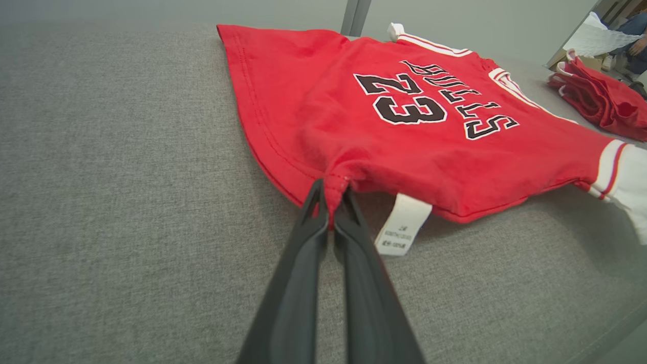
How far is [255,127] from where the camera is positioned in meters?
0.192

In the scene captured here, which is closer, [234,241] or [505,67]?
[234,241]

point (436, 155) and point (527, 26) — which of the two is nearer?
point (436, 155)

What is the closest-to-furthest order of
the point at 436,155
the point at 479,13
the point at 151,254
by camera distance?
the point at 151,254
the point at 436,155
the point at 479,13

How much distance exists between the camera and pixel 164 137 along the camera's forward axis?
7.02 inches

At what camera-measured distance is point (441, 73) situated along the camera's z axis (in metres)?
0.323

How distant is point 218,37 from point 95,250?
26.4cm

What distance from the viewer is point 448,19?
0.715 m

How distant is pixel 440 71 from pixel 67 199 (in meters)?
0.389

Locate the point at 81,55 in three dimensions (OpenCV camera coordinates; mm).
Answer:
(-229, -120, 222)

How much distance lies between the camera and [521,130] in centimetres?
24.9

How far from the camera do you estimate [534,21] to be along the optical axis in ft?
2.517

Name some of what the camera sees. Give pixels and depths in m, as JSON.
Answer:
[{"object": "white tag", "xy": [402, 226], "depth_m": 0.154}]

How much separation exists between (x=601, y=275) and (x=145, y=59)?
447mm

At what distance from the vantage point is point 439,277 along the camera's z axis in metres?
0.165

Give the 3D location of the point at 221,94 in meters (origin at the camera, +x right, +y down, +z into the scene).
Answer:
(-0.090, -0.077, 0.219)

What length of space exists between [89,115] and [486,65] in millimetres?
493

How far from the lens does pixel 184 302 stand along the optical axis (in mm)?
125
